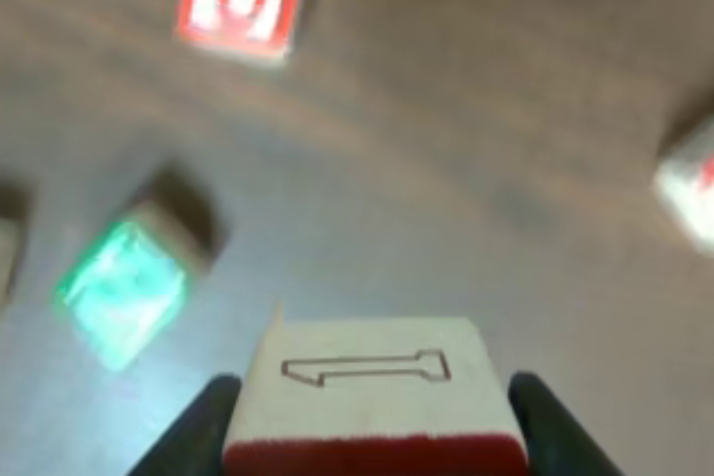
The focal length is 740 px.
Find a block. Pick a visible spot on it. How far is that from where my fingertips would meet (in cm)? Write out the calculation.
Where the fingertips would meet: pixel (354, 421), depth ≈ 9.5 cm
Block: pixel (372, 440), depth ≈ 7.0 cm
Forward = object depth - fingertip depth = 7.0 - 9.5 = -2.5 cm
Right of the fingertips ≈ 0.2 cm
Down from the fingertips ≈ -0.7 cm
Distance = sqrt(forward^2 + right^2 + down^2) = sqrt((-2.5)^2 + 0.2^2 + (-0.7)^2) = 2.6 cm
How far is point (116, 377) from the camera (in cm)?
23.2
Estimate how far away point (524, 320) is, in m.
0.236
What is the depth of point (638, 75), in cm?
23.3
